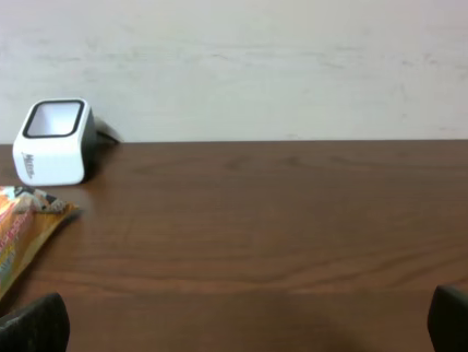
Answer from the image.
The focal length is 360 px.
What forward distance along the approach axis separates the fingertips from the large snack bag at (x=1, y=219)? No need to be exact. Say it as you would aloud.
twenty-one centimetres

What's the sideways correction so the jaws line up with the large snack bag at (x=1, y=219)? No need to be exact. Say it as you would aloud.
left: twenty-two centimetres

